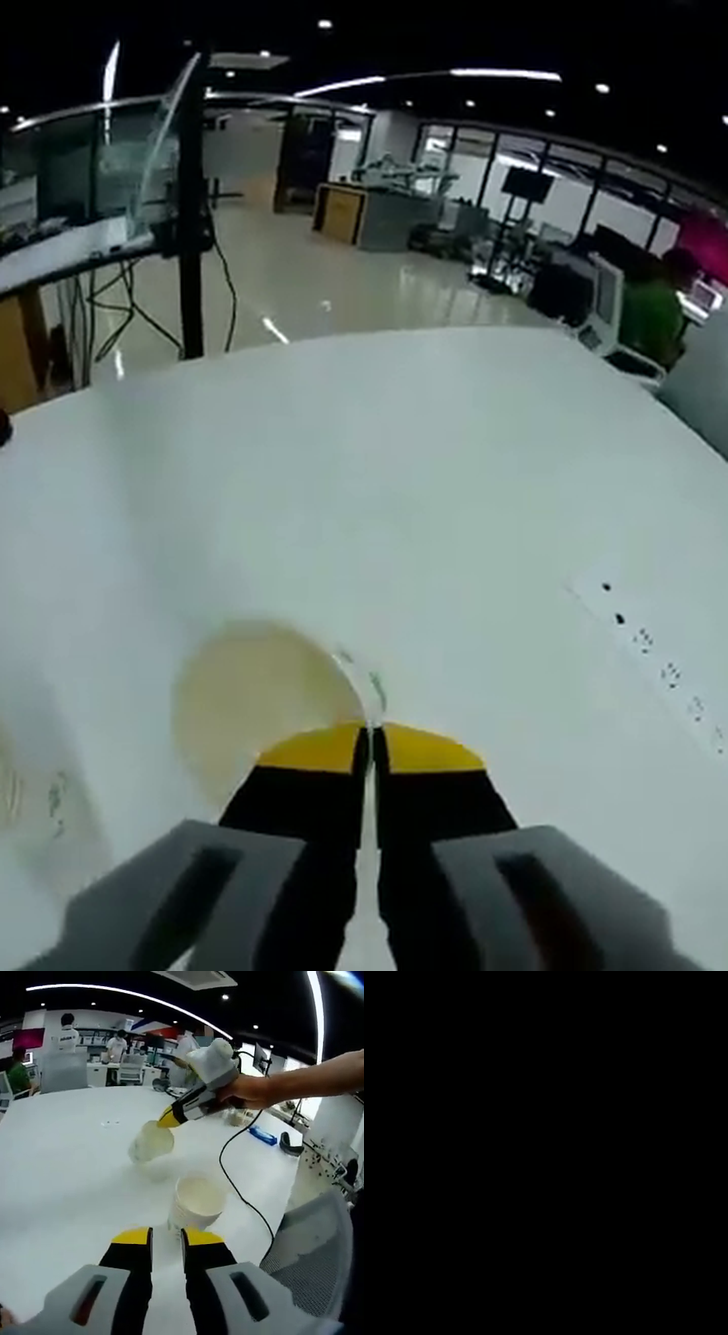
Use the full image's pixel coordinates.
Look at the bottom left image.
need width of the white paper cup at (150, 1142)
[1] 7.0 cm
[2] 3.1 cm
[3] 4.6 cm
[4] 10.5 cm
[1]
